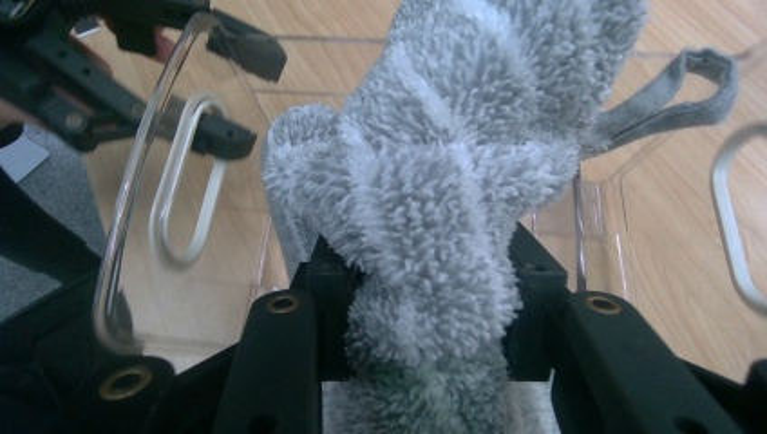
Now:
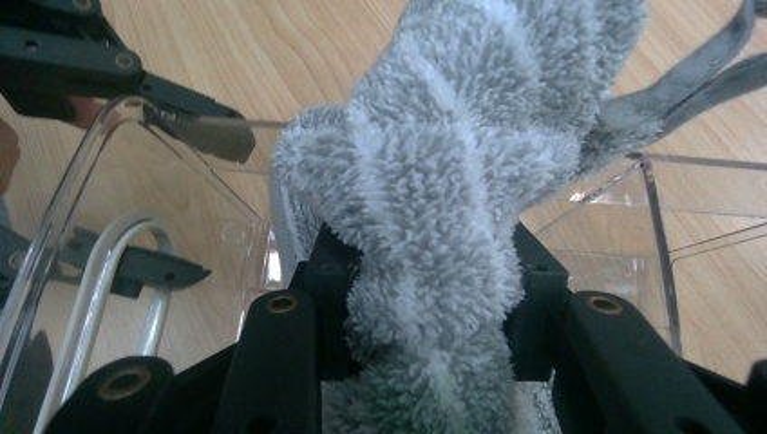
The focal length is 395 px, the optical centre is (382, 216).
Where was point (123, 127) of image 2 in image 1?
[201, 42]
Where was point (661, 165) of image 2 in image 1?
hidden
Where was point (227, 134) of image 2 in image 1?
[269, 51]
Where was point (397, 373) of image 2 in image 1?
moved
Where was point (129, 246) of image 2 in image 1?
[206, 114]
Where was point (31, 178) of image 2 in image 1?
hidden
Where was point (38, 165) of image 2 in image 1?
hidden
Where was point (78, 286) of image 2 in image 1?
[176, 131]
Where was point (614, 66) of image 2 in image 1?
moved
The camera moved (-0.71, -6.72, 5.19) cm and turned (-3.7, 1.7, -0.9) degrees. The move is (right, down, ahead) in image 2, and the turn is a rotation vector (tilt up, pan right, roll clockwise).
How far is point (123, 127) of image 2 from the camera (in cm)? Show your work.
Match in image 1: (201, 42)
Lens distortion: small
With the camera's turn undone = (201, 42) rotated by (3.7, -1.7, 0.9) degrees = (184, 5)
Parallax in y = 5 - 127 = -122 px
Pixels from centre = 5 - 216 = -211 px
Depth = (focal length * move down - pixels from centre * move ahead) / parallax = (395 * (-6.72) - (-211) * 5.19) / (-122) = (-2654.4 - (-1095.09)) / (-122) = -1559.31 / (-122) = 12.8 cm
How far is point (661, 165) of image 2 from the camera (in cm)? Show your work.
Match in image 1: hidden, so can't triangulate
Depth by eye ≈ 11.2 cm
